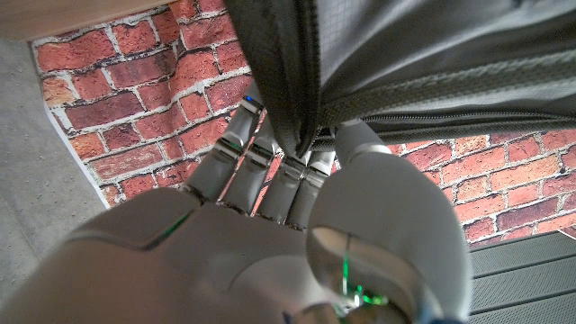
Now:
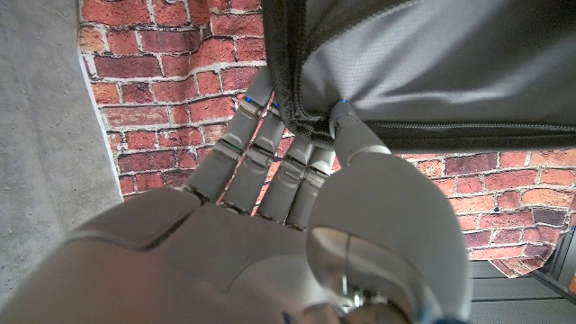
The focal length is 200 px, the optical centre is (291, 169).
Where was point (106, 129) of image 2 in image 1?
[98, 183]
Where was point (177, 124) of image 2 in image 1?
[173, 159]
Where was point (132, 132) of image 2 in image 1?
[127, 180]
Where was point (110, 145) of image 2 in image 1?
[106, 200]
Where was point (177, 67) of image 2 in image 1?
[158, 96]
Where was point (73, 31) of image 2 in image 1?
[34, 87]
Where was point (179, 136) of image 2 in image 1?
[177, 172]
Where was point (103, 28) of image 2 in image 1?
[67, 74]
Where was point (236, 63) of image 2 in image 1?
[220, 76]
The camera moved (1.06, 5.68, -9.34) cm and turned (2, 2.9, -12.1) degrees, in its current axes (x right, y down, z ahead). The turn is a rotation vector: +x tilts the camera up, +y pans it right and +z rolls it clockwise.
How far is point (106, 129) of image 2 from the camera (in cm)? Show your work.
In image 1: (98, 183)
Lens distortion: small
Without the rotation = (98, 183) rotated by (-2, -2.9, 12.1) degrees = (78, 147)
Disparity in x = 78 − 106 = -28 px
Pixels from centre = 78 − 291 = -213 px
Depth = (focal length × move right − pixels from centre × move ahead) / disparity = (200 × 1.06 − (-213) × (-9.34)) / (-28) = (212 − 1989.42) / (-28) = -1777.42 / (-28) = 63.5 cm
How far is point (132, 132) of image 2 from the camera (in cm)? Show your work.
In image 1: (127, 180)
Lens distortion: small
Without the rotation = (127, 180) rotated by (-2, -2.9, 12.1) degrees = (110, 150)
Disparity in x = 110 − 132 = -22 px
Pixels from centre = 110 − 291 = -181 px
Depth = (focal length × move right − pixels from centre × move ahead) / disparity = (200 × 1.06 − (-181) × (-9.34)) / (-22) = (212 − 1690.54) / (-22) = -1478.54 / (-22) = 67.2 cm
